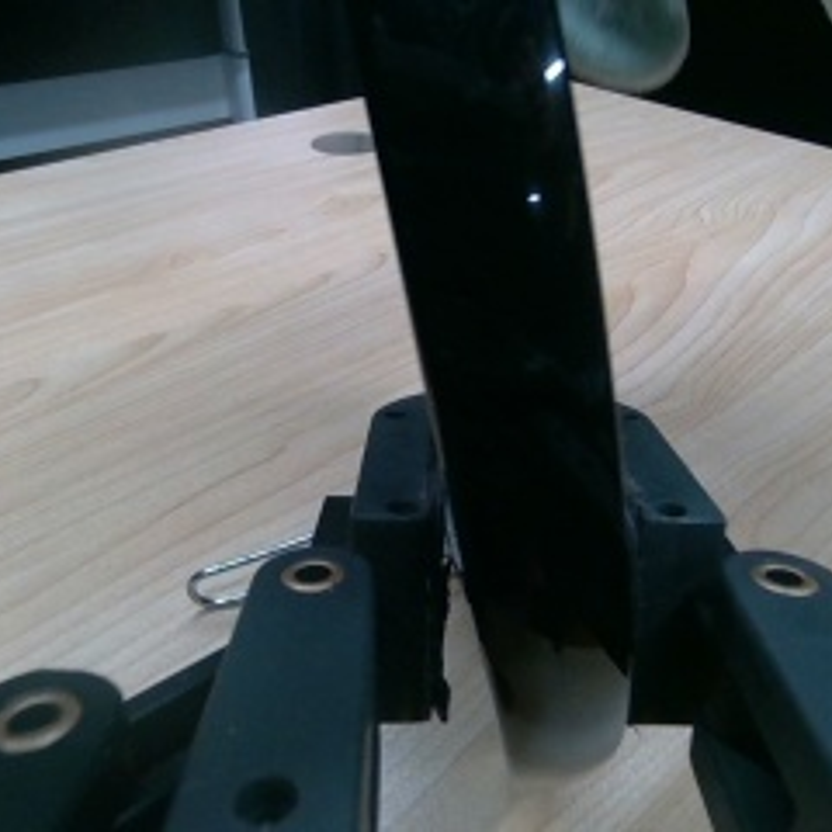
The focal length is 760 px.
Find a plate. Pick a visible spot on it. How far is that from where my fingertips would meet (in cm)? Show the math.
Where the fingertips would meet: at (494, 467), depth ≈ 11.4 cm
Plate: at (494, 261), depth ≈ 6.2 cm
Ahead = object depth − fingertip depth = 6.2 − 11.4 = -5.2 cm
Right of the fingertips ≈ -0.4 cm
Down from the fingertips ≈ -2.0 cm
Total distance = √(ahead² + right² + down²) = √((-5.2)² + (-0.4)² + (-2.0)²) = 5.6 cm
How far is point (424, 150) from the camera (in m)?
0.060
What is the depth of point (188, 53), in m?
1.753
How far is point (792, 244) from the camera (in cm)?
38.7
